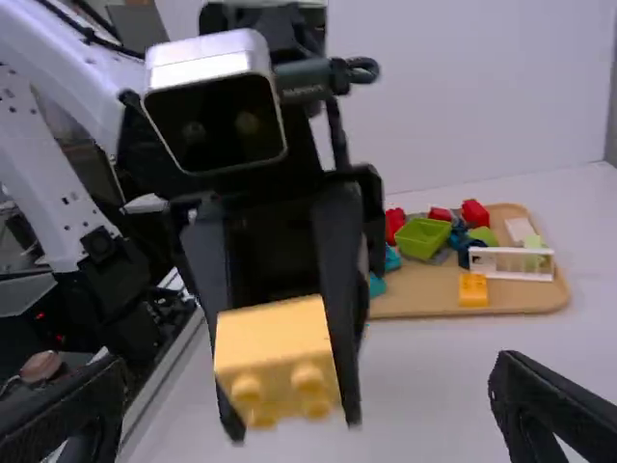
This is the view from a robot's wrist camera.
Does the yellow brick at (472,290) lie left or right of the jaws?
right
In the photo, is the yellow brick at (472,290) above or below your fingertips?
above
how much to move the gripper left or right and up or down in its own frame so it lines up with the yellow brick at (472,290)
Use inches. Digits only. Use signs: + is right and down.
7.8, 7.4
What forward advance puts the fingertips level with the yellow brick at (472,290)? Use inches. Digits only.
12.5
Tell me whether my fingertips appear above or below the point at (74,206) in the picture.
below
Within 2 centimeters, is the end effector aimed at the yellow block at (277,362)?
yes
